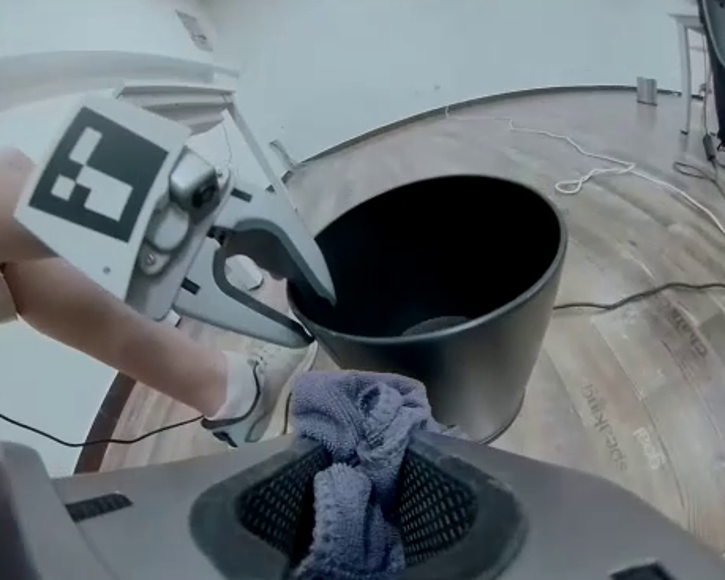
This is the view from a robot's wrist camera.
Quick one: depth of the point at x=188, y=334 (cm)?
Approximately 78.9 centimetres.
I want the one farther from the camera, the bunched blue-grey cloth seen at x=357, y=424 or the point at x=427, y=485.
I'd go with the bunched blue-grey cloth seen at x=357, y=424.
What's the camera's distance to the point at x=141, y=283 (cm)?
The depth is 10.8 centimetres.
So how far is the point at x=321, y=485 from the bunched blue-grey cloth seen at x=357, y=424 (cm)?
About 2.9 centimetres, straight-line.
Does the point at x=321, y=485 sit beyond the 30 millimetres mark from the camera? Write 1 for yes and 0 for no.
1
